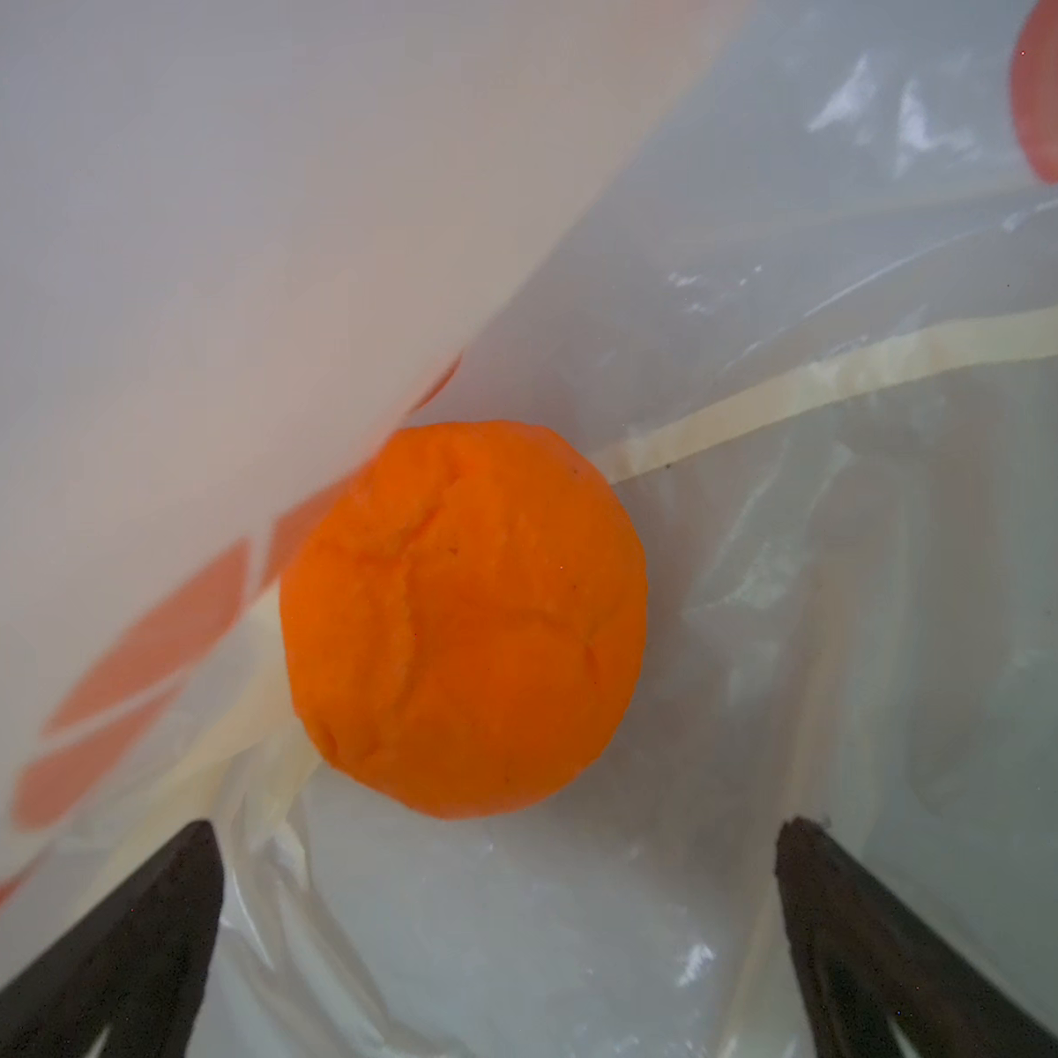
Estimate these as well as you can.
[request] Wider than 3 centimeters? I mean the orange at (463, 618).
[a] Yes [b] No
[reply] a
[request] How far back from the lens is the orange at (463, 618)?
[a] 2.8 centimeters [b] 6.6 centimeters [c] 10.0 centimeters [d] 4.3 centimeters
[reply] c
